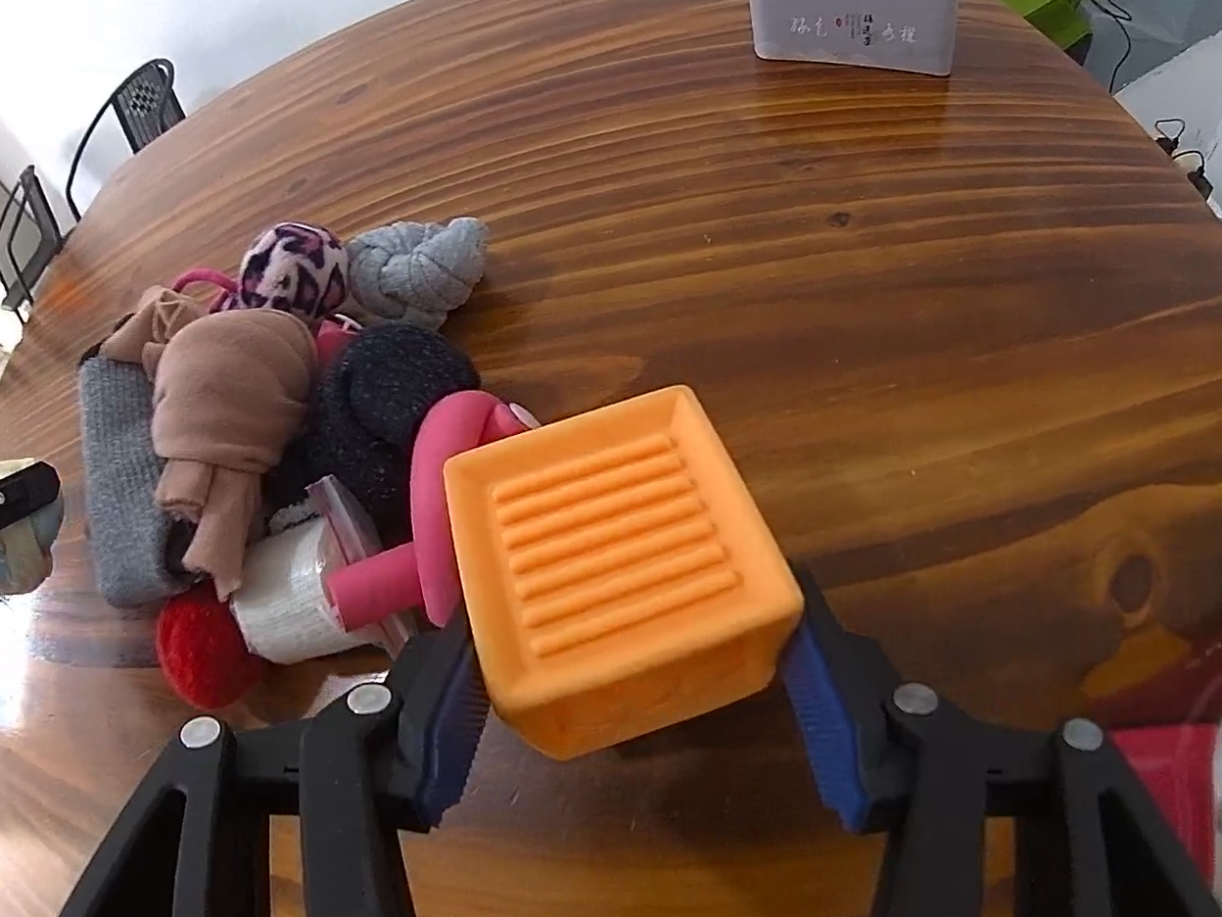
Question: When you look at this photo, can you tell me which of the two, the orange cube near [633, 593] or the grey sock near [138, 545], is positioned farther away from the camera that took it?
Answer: grey sock

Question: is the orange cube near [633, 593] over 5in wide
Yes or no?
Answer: no

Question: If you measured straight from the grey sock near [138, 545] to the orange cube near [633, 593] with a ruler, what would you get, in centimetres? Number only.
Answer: 14.8

